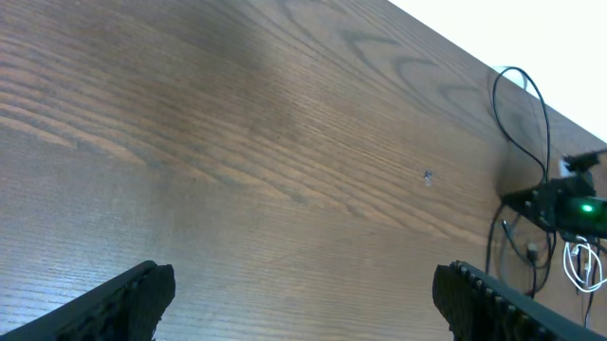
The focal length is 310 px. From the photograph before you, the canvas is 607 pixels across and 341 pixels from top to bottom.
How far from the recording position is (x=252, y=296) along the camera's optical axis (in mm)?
334

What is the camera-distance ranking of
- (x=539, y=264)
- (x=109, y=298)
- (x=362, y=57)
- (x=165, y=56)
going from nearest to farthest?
(x=109, y=298)
(x=165, y=56)
(x=362, y=57)
(x=539, y=264)

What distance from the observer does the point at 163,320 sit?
29.2 cm

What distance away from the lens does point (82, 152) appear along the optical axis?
278 mm

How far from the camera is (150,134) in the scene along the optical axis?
30.6 cm

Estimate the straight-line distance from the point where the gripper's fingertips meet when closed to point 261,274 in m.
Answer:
0.264

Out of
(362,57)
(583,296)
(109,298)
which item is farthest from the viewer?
(583,296)

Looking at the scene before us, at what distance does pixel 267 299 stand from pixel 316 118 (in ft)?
0.740

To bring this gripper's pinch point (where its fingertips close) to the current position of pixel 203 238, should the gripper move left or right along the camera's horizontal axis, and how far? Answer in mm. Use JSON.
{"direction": "left", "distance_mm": 105}

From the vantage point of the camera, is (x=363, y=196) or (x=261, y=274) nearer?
(x=261, y=274)

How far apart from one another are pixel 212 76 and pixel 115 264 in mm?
214

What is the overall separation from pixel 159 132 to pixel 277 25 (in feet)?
0.657

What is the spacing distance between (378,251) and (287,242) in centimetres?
13.8

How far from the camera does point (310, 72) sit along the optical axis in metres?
0.404

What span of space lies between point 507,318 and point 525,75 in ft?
2.352

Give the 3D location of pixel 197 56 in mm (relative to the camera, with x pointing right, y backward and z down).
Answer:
(-119, -338, -126)

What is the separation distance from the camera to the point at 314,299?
368 millimetres

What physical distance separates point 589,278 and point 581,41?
1.702 ft

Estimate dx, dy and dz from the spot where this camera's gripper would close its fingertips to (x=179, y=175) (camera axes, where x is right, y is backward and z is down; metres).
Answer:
(-0.128, -0.219, -0.029)

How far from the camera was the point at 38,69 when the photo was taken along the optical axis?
270 millimetres

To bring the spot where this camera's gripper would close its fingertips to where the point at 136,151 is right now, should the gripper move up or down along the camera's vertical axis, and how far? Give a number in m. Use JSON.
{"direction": "up", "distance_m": 0.053}

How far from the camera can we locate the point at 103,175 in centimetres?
28.4

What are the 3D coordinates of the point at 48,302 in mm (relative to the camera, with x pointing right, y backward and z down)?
(-215, -255, 111)

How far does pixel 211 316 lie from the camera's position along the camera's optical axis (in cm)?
31.2

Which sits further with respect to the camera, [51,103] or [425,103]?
[425,103]

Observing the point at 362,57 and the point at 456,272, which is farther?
the point at 362,57

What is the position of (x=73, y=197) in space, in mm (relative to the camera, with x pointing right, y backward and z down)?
(-206, -271, 24)
